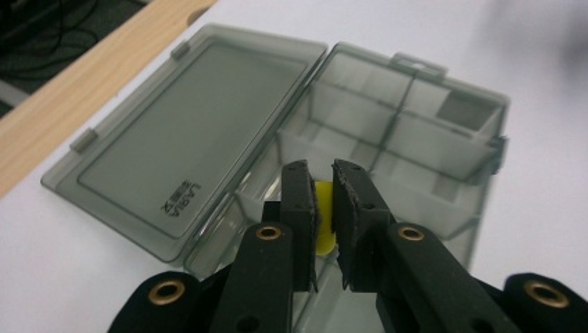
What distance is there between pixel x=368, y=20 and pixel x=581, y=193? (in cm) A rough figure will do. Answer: 24 centimeters.
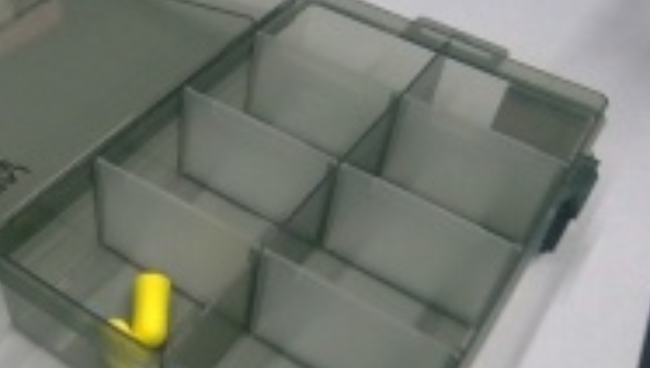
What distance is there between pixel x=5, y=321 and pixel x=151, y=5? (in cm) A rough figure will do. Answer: 19 centimeters.
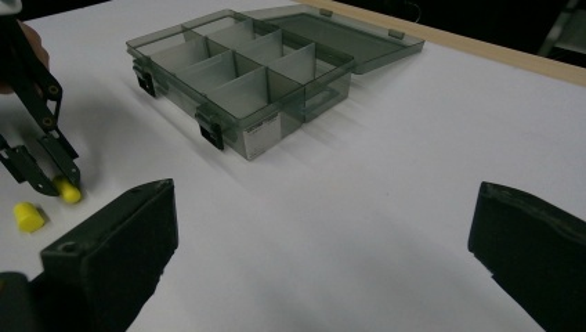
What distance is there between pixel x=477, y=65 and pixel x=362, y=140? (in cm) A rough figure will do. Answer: 19 centimeters.
